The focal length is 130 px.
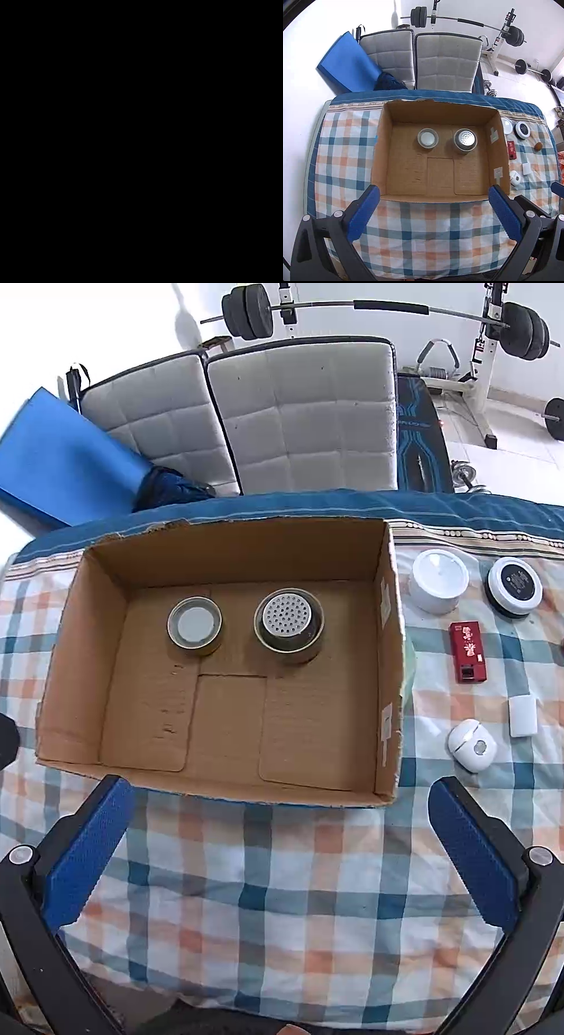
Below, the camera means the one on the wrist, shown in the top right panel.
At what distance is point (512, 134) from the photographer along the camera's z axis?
16.55 inches

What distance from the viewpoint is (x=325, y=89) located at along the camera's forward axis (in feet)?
1.65

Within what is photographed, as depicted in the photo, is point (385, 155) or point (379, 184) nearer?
point (379, 184)

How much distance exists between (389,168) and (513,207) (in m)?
0.35

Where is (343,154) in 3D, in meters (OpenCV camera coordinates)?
(-0.274, 0.043, 0.393)

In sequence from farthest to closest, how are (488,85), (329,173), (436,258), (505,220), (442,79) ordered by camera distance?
1. (488,85)
2. (442,79)
3. (329,173)
4. (436,258)
5. (505,220)

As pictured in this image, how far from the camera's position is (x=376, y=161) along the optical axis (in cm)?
29.7

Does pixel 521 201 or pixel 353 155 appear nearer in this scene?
pixel 521 201

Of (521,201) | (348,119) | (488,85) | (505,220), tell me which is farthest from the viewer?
(488,85)

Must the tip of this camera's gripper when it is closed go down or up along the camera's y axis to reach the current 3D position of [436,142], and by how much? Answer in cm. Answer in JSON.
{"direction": "up", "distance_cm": 3.6}

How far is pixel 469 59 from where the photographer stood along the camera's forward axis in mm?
647

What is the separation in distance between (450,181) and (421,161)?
0.10 m

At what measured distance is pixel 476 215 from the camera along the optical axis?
0.32m

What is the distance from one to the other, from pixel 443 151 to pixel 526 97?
188.6cm

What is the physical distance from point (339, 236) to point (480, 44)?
2.792ft

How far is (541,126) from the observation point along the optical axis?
1.335 ft

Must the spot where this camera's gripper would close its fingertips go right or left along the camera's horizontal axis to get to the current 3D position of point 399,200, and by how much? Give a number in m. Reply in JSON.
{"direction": "left", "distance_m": 0.058}

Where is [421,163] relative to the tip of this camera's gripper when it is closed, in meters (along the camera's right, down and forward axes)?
(-0.015, 0.025, 0.254)

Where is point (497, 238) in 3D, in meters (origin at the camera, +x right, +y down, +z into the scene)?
(0.228, 0.310, 0.285)

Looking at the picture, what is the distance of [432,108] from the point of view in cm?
36.0

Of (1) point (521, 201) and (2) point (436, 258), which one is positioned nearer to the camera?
(1) point (521, 201)

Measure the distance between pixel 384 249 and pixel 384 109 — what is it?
16.04 inches

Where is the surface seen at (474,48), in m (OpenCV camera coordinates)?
(0.271, -0.526, 0.577)

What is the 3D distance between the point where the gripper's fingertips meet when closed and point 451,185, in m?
0.26

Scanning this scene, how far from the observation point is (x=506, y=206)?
72mm

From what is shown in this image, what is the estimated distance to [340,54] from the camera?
0.48 meters

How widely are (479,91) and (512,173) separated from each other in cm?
115.8
